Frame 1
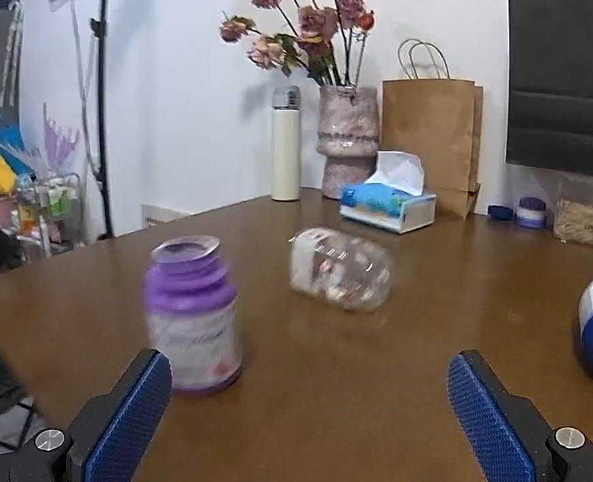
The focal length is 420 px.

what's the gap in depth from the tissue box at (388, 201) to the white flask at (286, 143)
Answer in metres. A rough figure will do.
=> 0.2 m
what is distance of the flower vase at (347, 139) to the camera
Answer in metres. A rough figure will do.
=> 0.8 m
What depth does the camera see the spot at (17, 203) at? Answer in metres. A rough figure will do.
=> 1.8 m
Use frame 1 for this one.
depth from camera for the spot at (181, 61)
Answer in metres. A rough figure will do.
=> 1.2 m
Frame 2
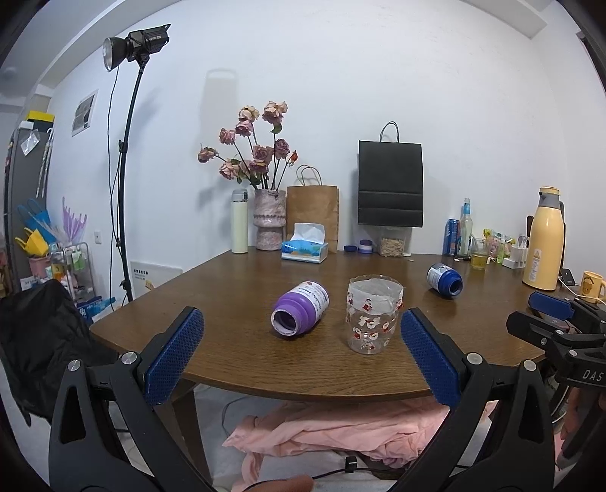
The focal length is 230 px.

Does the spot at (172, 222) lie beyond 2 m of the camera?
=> no
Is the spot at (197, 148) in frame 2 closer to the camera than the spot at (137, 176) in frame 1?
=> yes
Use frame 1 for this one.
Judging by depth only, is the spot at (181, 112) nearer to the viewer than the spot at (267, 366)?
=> no
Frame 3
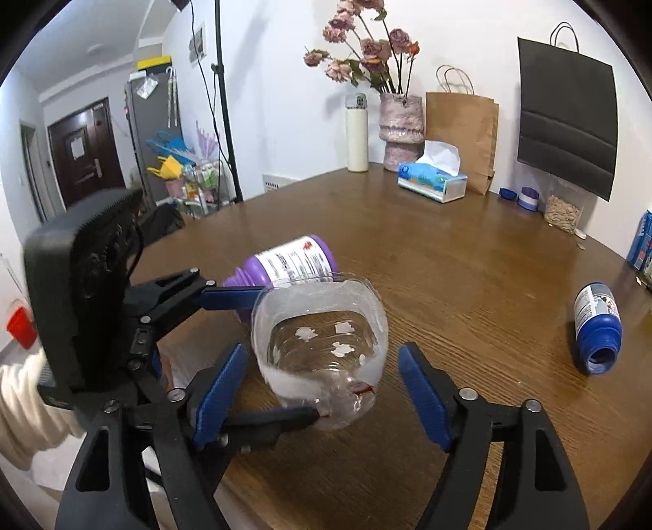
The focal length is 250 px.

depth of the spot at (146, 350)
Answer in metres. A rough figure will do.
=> 0.1 m
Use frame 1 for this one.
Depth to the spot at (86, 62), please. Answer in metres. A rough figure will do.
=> 1.6 m
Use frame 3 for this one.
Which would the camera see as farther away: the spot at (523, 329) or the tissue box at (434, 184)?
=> the tissue box at (434, 184)
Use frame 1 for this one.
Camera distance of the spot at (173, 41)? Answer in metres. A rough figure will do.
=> 1.2 m
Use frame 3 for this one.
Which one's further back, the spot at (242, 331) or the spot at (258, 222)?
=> the spot at (258, 222)
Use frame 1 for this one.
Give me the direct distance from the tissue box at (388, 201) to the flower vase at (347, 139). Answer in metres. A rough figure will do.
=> 0.2 m
